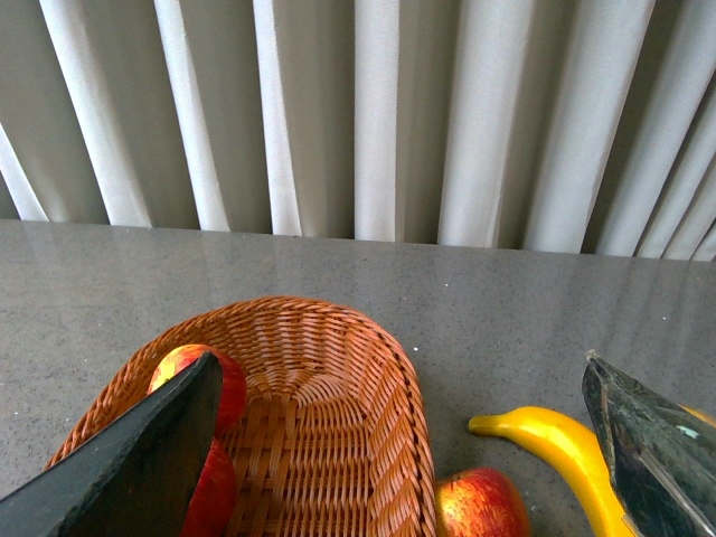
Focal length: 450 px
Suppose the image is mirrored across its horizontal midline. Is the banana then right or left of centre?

right

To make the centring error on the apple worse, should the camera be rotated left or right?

left

